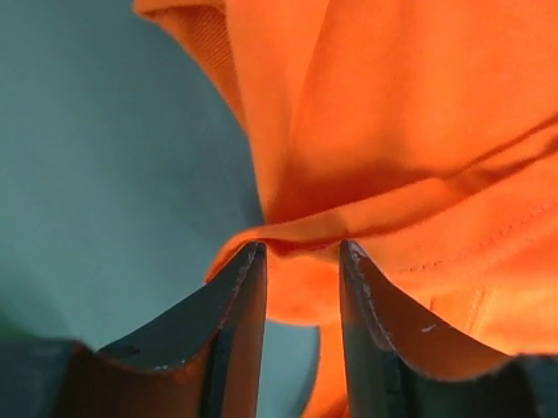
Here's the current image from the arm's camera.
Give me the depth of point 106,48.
Approx. 15.1cm.
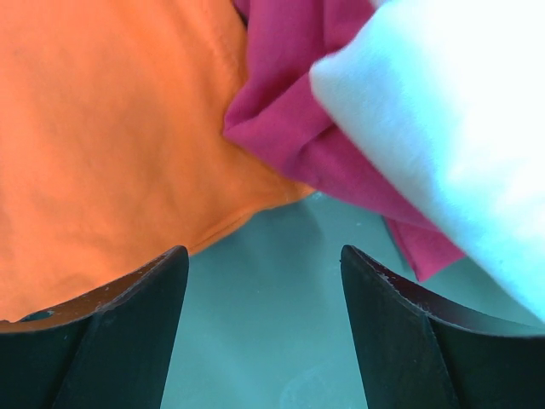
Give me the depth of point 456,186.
Approx. 8.2cm.
